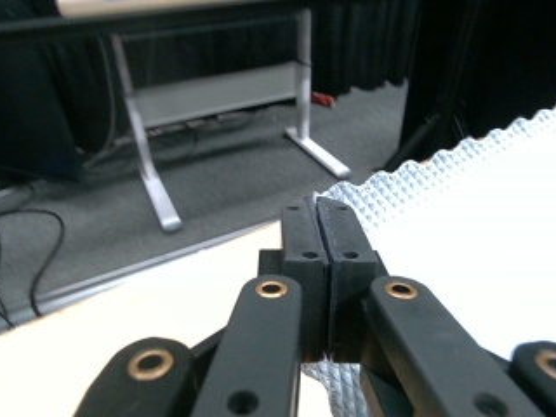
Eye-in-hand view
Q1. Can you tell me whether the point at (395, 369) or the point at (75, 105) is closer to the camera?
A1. The point at (395, 369) sits closer.

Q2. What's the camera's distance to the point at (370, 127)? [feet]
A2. It's roughly 6.5 feet from the lens.

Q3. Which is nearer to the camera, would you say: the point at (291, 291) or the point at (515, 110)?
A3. Going with the point at (291, 291).

